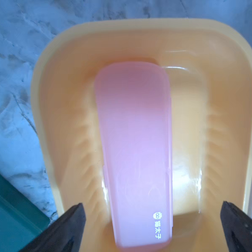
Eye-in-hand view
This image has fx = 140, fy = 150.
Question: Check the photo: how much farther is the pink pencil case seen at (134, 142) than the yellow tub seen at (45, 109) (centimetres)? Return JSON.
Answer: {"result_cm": 3.6}

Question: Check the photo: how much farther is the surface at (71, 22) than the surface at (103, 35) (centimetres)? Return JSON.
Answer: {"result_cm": 5.8}

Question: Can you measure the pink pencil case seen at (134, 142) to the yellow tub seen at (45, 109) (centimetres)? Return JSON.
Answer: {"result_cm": 7.9}

